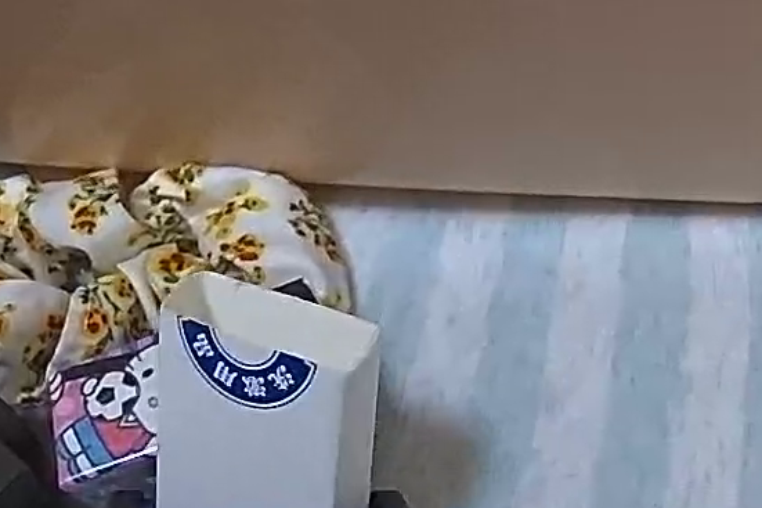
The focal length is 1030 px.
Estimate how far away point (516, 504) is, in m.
0.168
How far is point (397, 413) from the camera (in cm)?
18.3
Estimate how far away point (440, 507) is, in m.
0.171
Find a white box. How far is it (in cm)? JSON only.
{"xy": [270, 379], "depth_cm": 11.8}
